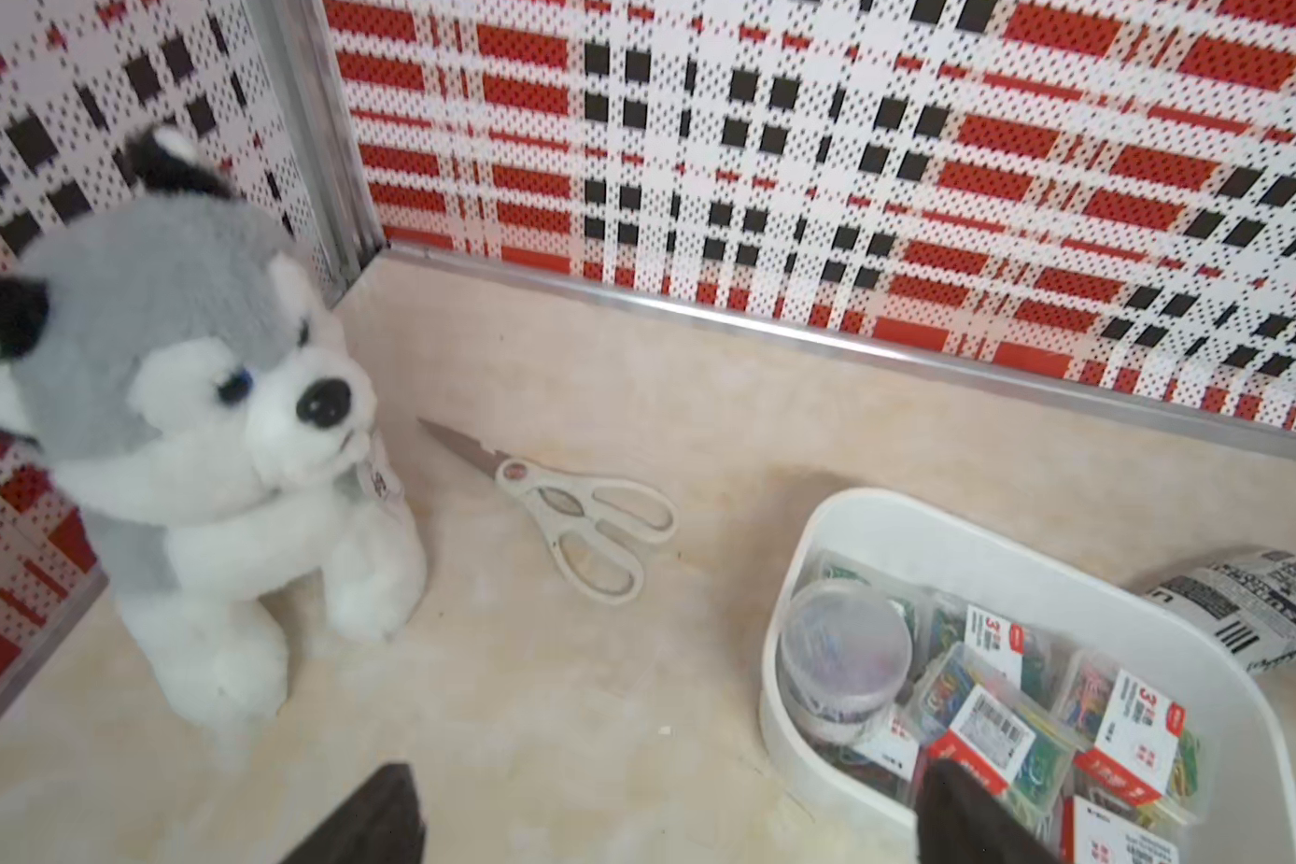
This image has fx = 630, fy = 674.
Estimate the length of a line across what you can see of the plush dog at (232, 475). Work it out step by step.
Real size ≈ 21.7 cm
Opposite edges: (41, 238), (366, 640)
Apparent size = √((366 − 41)² + (640 − 238)²) = 517 px
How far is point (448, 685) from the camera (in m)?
0.34
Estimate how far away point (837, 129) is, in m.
0.47
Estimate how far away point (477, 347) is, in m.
0.50
